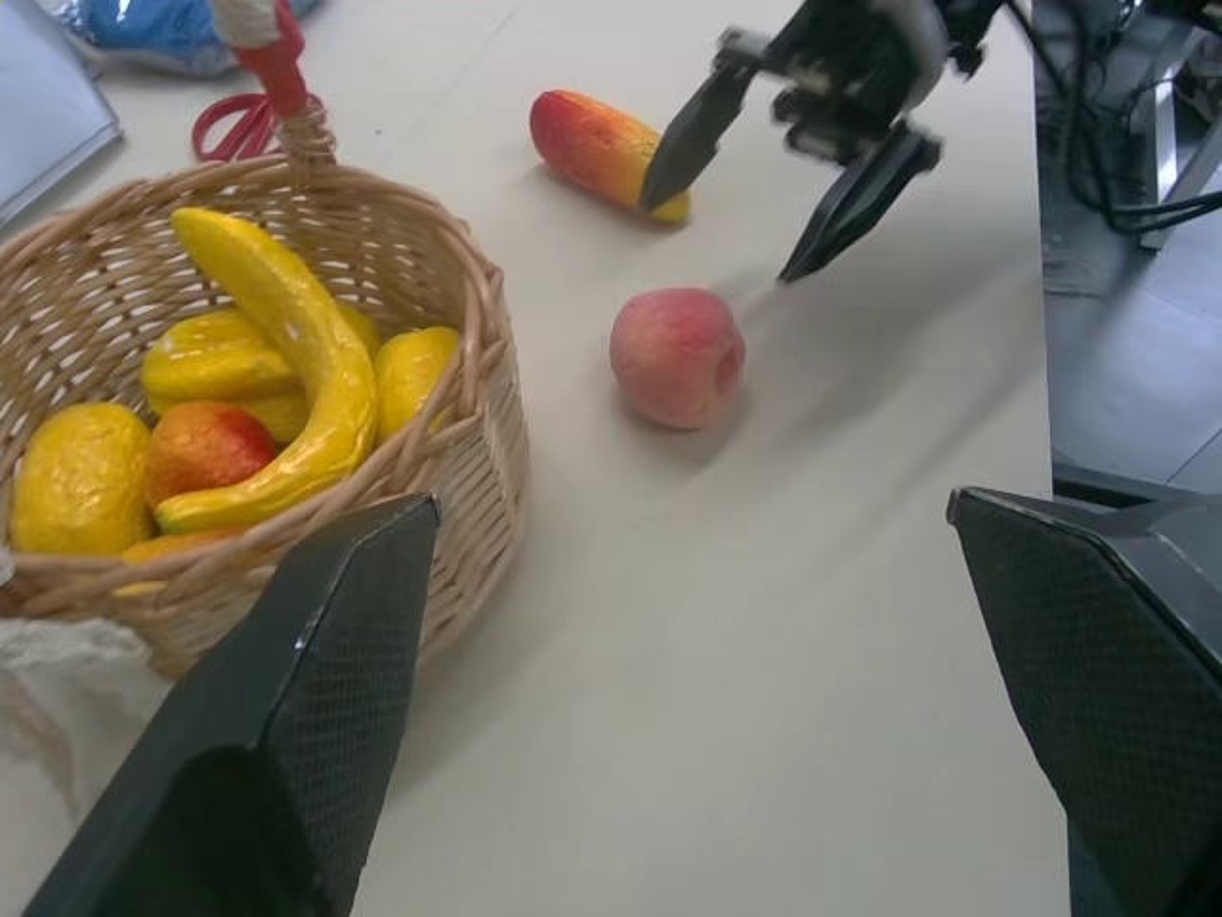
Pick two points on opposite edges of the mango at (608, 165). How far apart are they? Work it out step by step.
True size ≈ 4.7 cm
Opposite edges: (595, 195), (631, 115)
Size in the image = √((631 − 595)² + (195 − 115)²) = 88 px
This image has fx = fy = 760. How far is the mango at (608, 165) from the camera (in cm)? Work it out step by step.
Distance = focal length × true size ÷ size in the image = 760 × 4.7 ÷ 88 = 40.6 cm
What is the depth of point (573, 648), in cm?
27.4
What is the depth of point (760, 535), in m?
0.301
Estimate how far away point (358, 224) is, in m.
0.307
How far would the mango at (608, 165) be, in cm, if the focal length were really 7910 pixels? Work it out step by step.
Distance = focal length × true size ÷ size in the image = 7910 × 4.7 ÷ 88 = 422.5 cm
